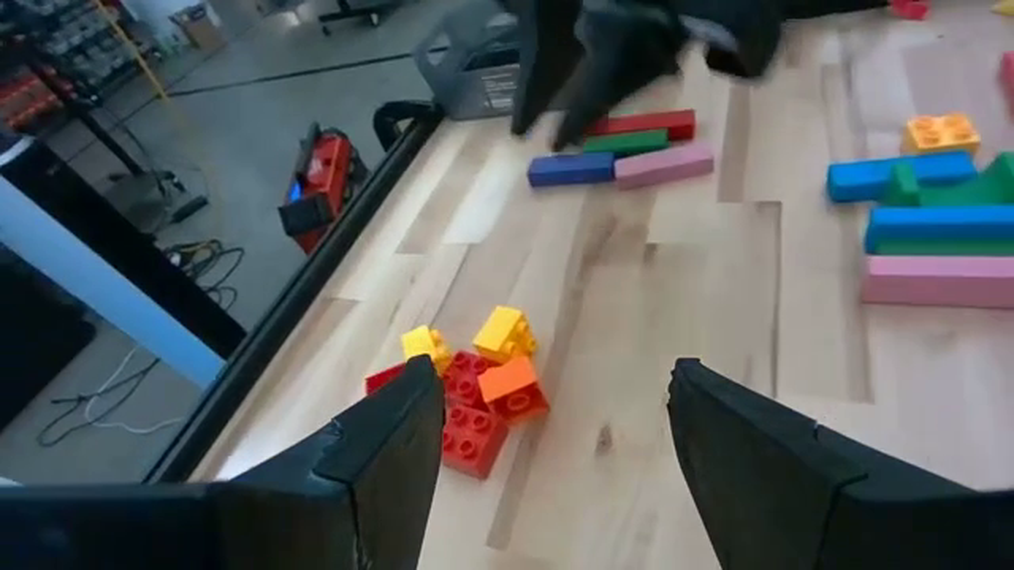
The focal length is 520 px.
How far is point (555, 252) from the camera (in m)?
0.395
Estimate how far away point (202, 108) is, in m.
3.789
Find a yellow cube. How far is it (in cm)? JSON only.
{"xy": [423, 339], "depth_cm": 33.1}
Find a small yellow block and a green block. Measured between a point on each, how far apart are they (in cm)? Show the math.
Small yellow block: pixel (945, 133), depth ≈ 32.9 cm
Green block: pixel (631, 143), depth ≈ 43.3 cm
Difference in the image plane ≈ 18.1 cm
Depth difference = 43.3 − 32.9 = 10.4 cm
Distance = √(difference in the image plane² + depth difference²) = √(18.1² + 10.4²) = 20.9 cm
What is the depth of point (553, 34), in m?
0.294
